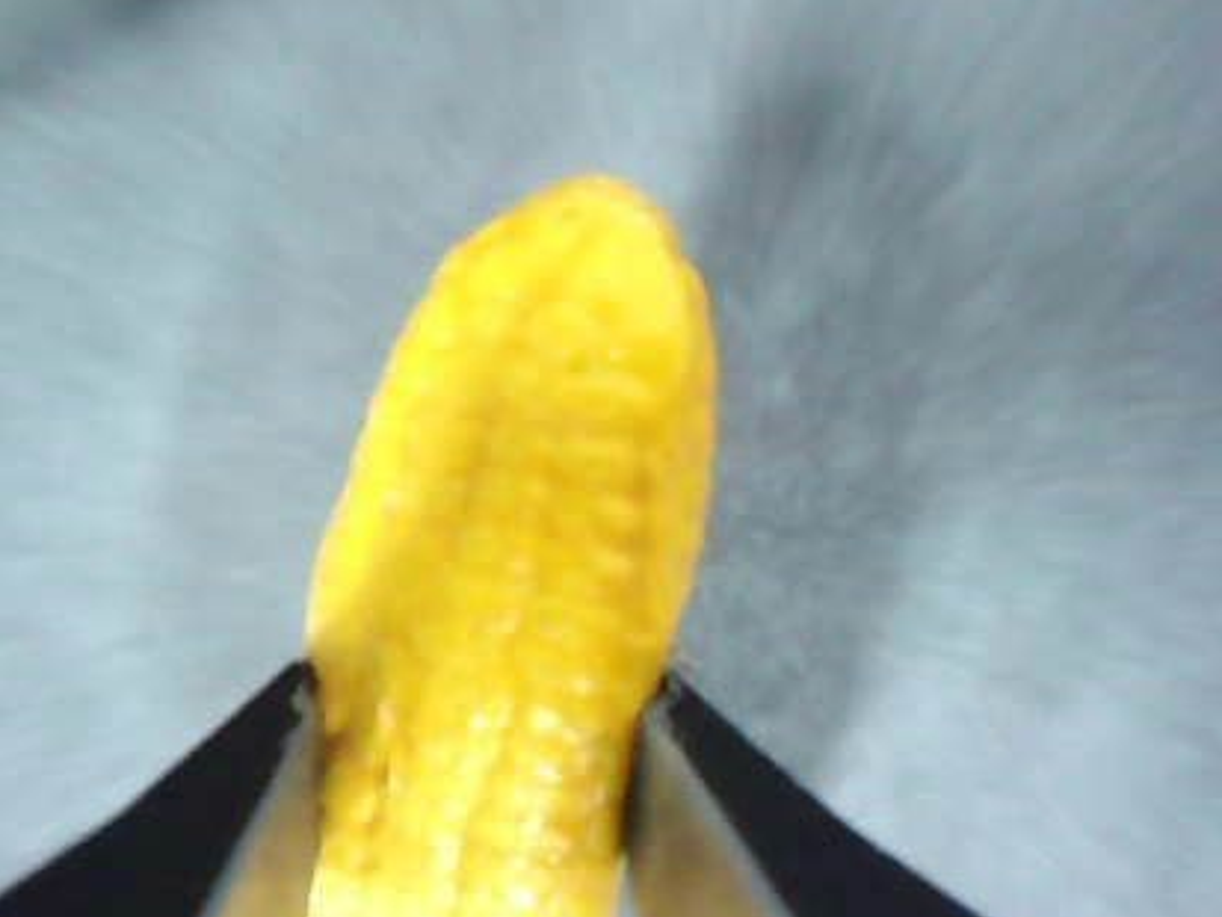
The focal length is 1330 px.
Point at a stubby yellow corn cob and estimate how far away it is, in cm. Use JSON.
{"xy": [510, 545], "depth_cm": 11.6}
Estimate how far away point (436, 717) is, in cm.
11.6
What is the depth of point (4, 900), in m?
0.086
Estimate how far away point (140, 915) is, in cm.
8.3
